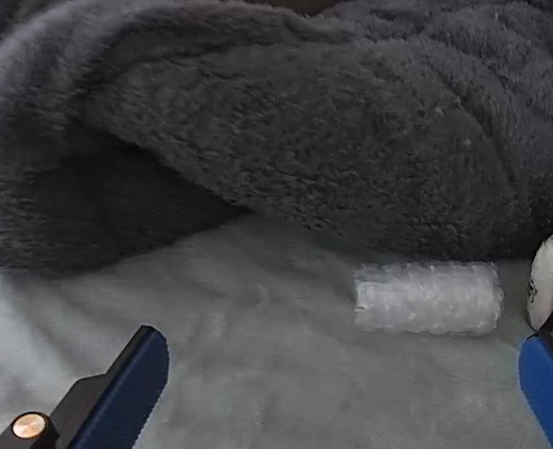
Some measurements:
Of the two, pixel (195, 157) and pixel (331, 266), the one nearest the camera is pixel (195, 157).
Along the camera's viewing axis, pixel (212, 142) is 16.7 cm out.
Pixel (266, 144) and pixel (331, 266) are 8.6 cm apart.
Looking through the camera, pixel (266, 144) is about 17.0 cm away.
